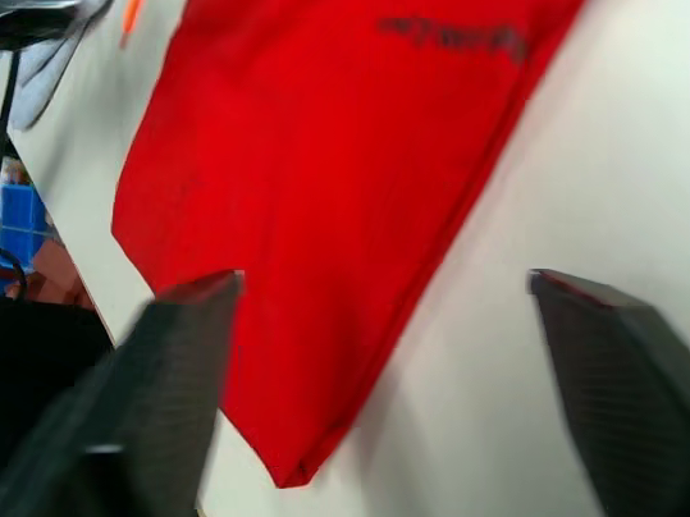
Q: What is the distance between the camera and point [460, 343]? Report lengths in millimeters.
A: 124 mm
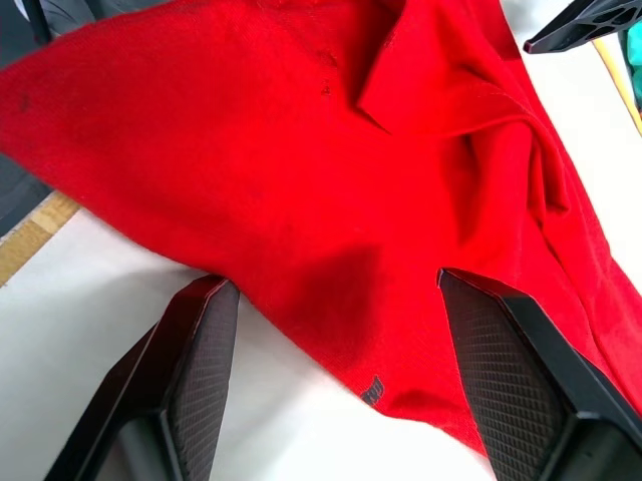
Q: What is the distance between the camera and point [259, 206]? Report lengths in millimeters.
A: 97 mm
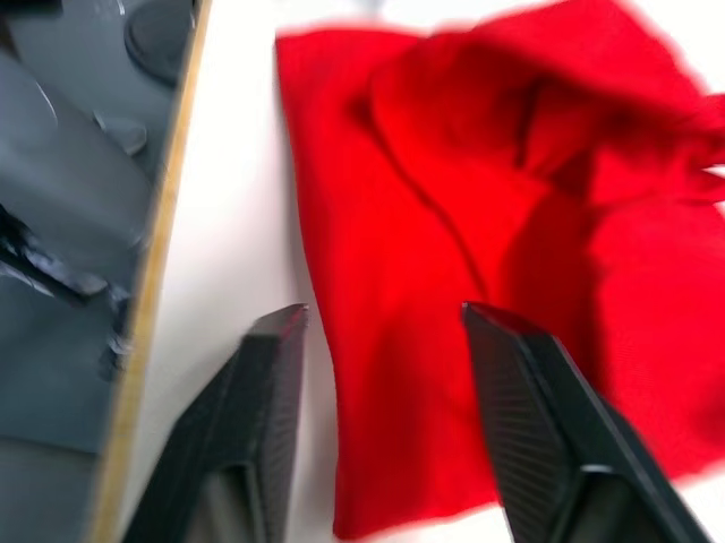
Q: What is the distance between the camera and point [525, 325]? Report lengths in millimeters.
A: 78 mm
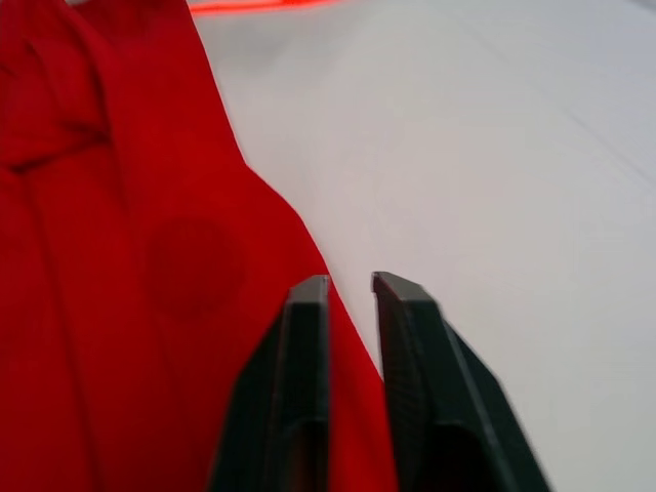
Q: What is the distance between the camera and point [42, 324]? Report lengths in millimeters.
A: 143 mm
